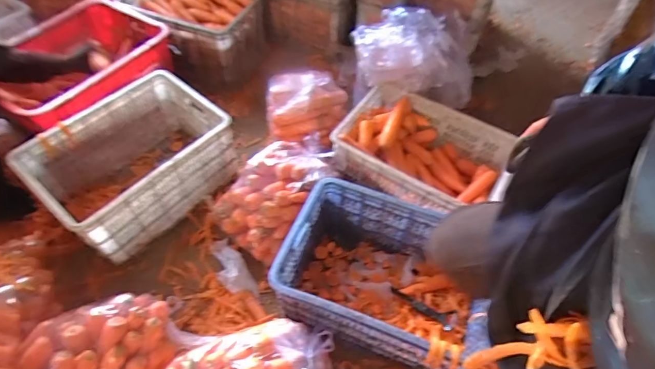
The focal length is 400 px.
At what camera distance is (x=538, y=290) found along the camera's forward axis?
50.3cm

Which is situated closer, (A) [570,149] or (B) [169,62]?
(A) [570,149]

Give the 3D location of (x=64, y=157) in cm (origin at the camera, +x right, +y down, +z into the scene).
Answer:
(-87.5, -8.8, 133.5)

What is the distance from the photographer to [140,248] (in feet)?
4.338

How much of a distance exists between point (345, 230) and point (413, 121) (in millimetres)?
492

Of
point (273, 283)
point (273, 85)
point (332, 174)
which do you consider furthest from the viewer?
point (273, 85)

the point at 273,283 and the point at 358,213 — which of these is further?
the point at 358,213

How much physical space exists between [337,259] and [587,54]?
1.944 m

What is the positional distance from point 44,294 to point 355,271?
0.868 metres

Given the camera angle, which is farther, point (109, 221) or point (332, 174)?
point (332, 174)

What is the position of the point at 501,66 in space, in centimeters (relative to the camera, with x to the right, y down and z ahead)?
(91.9, -62.3, 210.7)

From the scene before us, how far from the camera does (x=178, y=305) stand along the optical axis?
3.948ft

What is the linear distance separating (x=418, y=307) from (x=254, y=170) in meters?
0.651

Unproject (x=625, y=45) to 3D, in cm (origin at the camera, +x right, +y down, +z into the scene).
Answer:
(110.2, -51.4, 147.0)

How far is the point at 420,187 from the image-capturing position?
121.5cm

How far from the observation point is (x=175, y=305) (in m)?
1.207

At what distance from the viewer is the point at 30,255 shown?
1.102 m

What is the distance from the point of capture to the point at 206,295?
1233 mm

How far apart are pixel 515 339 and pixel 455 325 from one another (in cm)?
61.1

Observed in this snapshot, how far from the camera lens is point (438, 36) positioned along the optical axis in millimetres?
1435

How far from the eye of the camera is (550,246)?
481 mm

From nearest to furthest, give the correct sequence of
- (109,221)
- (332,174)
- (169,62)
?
(109,221) → (332,174) → (169,62)

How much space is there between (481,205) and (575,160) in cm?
18.3
